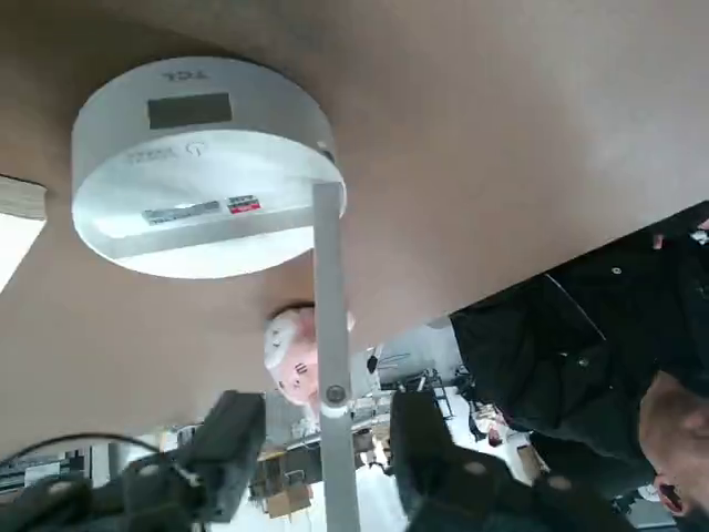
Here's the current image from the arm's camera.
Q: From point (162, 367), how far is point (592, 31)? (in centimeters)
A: About 50.0 centimetres
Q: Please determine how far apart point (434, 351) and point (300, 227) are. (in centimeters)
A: About 481.8 centimetres
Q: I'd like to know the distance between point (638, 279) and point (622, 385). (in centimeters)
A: About 14.9 centimetres
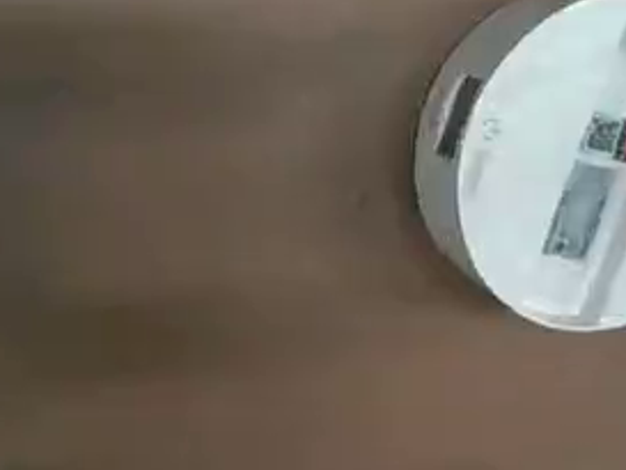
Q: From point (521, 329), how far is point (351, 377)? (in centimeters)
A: About 7.1 centimetres
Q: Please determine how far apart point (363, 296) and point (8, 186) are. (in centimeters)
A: About 13.0 centimetres
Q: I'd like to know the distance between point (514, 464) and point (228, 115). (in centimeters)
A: About 19.0 centimetres
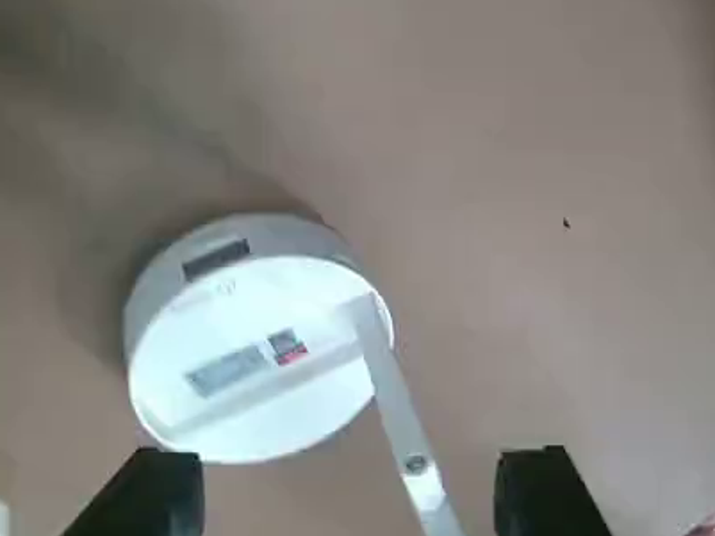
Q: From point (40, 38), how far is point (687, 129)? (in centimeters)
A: About 31.3 centimetres
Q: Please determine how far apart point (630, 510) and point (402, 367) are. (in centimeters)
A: About 31.8 centimetres
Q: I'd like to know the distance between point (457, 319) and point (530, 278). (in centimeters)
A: About 4.7 centimetres
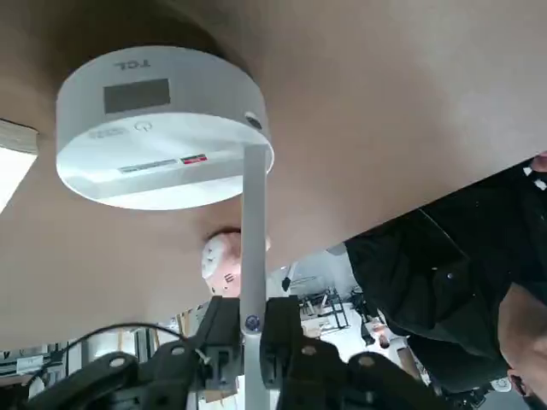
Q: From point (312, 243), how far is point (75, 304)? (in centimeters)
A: About 42.3 centimetres
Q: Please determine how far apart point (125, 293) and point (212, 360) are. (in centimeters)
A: About 53.1 centimetres
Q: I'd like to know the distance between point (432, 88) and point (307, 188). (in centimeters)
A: About 16.0 centimetres
